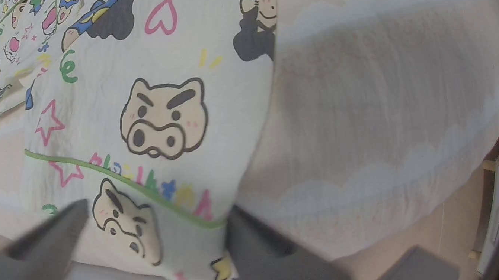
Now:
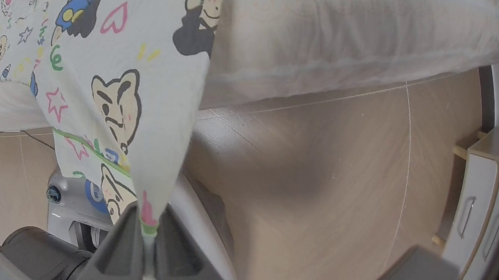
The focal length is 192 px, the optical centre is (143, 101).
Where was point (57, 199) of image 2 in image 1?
out of view
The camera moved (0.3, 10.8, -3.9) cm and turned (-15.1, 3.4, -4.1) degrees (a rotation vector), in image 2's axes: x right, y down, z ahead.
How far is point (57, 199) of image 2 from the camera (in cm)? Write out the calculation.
Same point in image 1: out of view, so can't triangulate
Depth ≈ 41.2 cm
